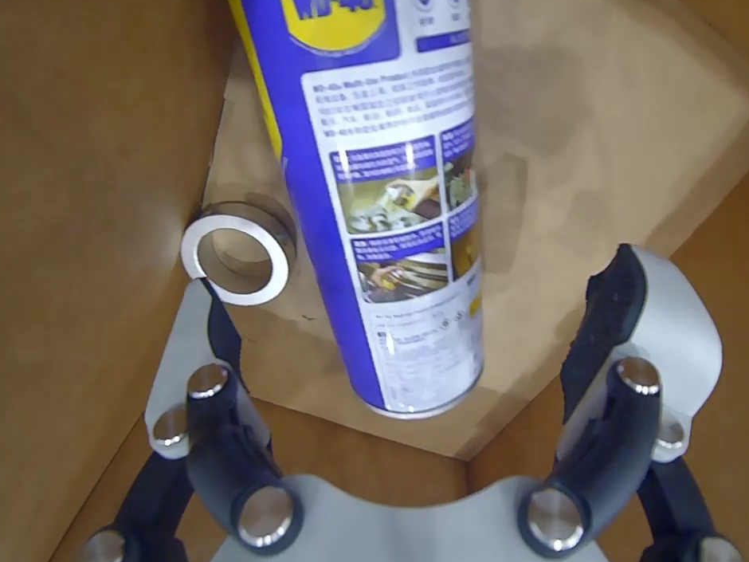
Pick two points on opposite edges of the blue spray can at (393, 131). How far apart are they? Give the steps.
Physical size ≈ 5.9 cm
Endpoints: (270, 137), (475, 128)
Apparent size = √((475 - 270)² + (137 - 128)²) = 205 px
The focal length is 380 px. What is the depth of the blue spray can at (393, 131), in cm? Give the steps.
Depth = focal length × physical size / apparent size = 380 × 5.9 / 205 = 10.9 cm
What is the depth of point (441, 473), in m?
0.27
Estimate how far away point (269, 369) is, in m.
0.23
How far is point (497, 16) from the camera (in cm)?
13.6
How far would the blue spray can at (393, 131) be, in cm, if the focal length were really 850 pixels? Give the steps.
Depth = focal length × physical size / apparent size = 850 × 5.9 / 205 = 24.5 cm
